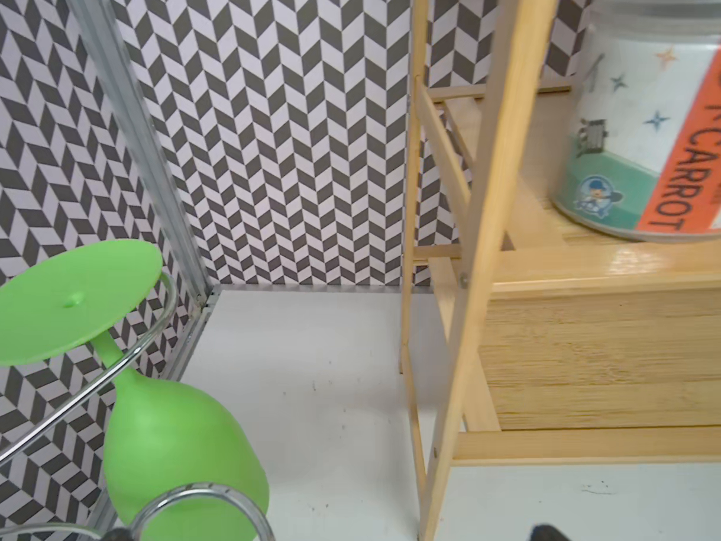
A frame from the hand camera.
<question>Where do I need to move, side to side and up and down, to be pointing at the jar at (713, 46)?
1) 123 millimetres left, 102 millimetres down
2) 123 millimetres right, 102 millimetres down
3) 123 millimetres right, 102 millimetres up
4) 123 millimetres left, 102 millimetres up</question>
<answer>3</answer>
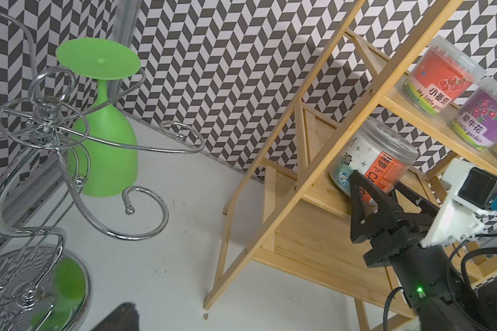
<question>Where do I need to move, side to side and up and down, to be pointing at the jar at (446, 71)?
1) 190 millimetres right, 17 millimetres up
2) 190 millimetres left, 17 millimetres up</question>
<answer>1</answer>
